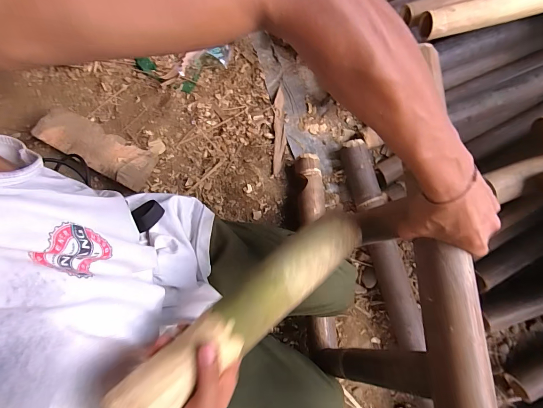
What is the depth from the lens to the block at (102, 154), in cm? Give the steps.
Edges: (39, 119), (150, 175)
Physical size parallel to the image plane ≈ 31.4 cm
Apparent size = √((150 - 39)² + (175 - 119)²) = 124 px
Focal length ≈ 310 px
Distance from the camera = focal length × physical size / apparent size = 310 × 31.4 / 124 = 78.5 cm
